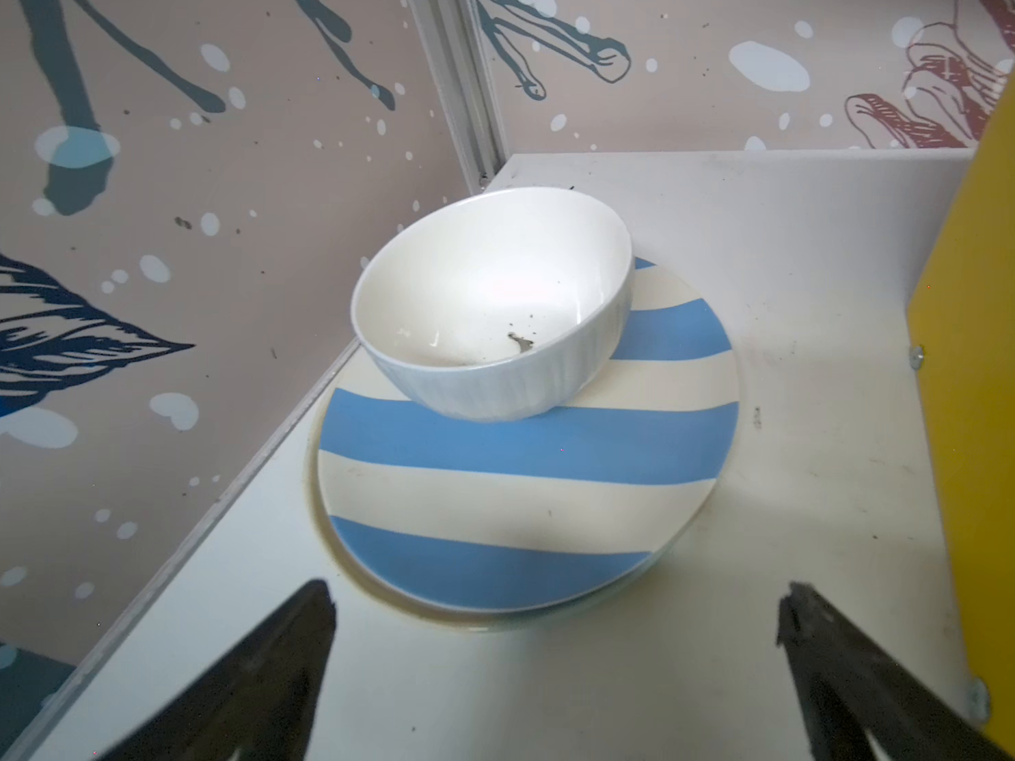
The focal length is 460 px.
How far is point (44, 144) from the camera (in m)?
0.21
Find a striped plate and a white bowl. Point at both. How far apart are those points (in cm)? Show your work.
Striped plate: pixel (503, 517), depth: about 18.8 cm
White bowl: pixel (508, 272), depth: about 24.6 cm
Gap in the image plane: about 10.1 cm
Depth gap = 24.6 - 18.8 = 5.8 cm
Straight-line distance = sqrt(gap in the image plane^2 + depth gap^2) = sqrt(10.1^2 + 5.8^2) = 11.6 cm
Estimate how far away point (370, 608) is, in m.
0.19
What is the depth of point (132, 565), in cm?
25.9
